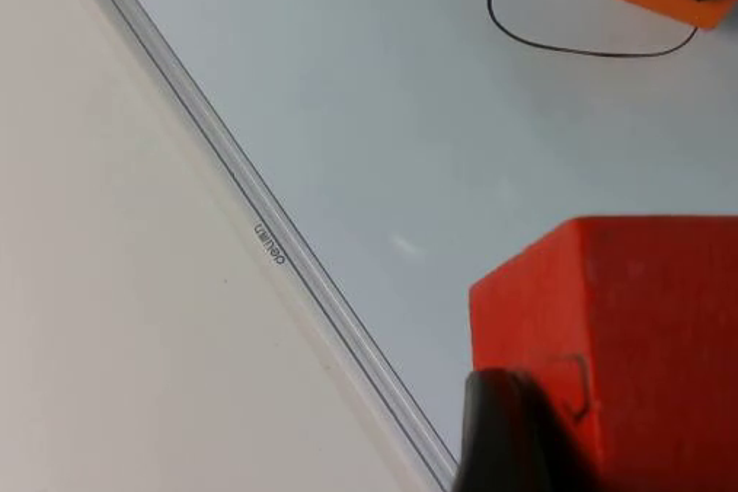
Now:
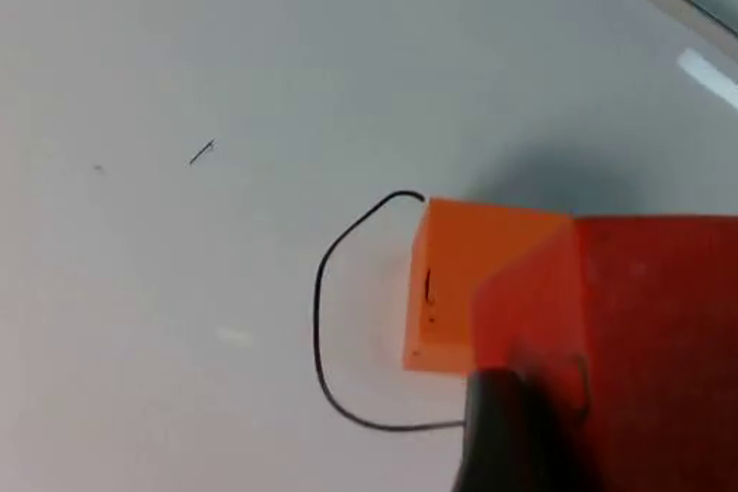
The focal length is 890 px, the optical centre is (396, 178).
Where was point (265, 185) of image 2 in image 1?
out of view
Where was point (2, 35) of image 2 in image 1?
out of view
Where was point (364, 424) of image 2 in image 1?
[511, 36]
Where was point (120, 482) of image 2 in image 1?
[341, 29]
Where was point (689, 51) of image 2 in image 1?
out of view
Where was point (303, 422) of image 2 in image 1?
[469, 27]
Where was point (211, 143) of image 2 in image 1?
out of view
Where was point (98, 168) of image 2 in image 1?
out of view
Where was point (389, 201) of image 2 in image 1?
out of view
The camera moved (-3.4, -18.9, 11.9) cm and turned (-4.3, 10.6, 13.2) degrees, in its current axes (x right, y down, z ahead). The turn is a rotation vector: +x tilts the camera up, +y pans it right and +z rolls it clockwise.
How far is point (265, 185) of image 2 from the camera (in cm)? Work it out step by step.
In image 1: out of view, so can't triangulate
Depth ≈ 34.4 cm
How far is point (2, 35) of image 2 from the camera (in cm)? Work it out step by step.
In image 1: out of view, so can't triangulate
Depth ≈ 35.8 cm
